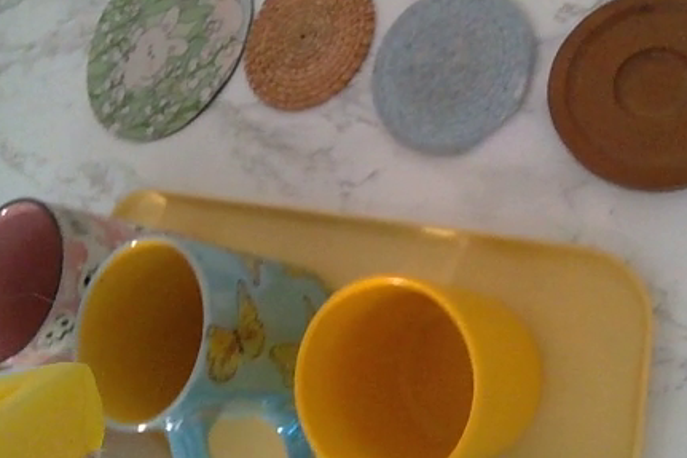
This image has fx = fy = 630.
Operator: Starting at the yellow mug in the picture, would you move down or up to reach the light-blue cup?
Robot: up
Operator: Is the yellow mug found to the left or right of the light-blue cup in this wrist-cam image?
Robot: right
Operator: Does a 4 in forward stroke of the gripper carry the fingertips past the light-blue cup? (Y/N)
Robot: N
